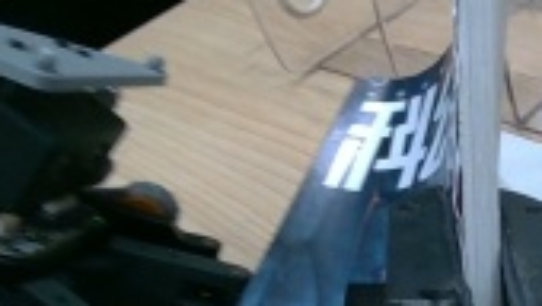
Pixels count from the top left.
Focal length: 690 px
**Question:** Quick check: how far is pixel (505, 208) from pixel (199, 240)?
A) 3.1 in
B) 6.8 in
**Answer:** B

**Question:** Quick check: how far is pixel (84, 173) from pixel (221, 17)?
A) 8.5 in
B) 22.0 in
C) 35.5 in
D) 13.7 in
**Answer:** D

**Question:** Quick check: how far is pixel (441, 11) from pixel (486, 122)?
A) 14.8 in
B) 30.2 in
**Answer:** A

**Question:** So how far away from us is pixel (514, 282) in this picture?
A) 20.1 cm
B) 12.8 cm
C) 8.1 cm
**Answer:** C

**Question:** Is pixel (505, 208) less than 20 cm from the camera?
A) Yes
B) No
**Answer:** A

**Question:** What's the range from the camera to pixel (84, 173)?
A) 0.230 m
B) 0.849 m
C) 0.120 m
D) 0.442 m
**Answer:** A

